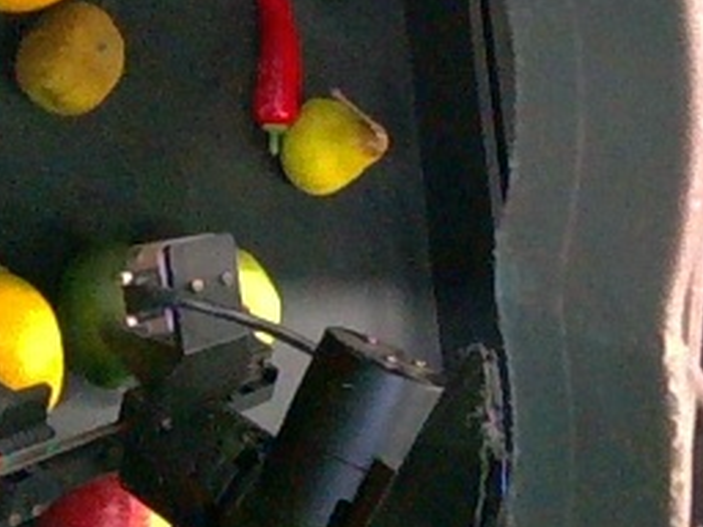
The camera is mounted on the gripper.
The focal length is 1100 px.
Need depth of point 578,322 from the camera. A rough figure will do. approx. 0.06 meters
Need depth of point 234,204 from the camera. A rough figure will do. approx. 0.76 meters
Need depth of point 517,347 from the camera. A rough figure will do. approx. 0.07 meters
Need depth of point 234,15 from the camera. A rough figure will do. approx. 0.78 meters
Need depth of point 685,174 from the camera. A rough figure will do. approx. 0.06 meters
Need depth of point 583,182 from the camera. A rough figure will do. approx. 0.06 meters
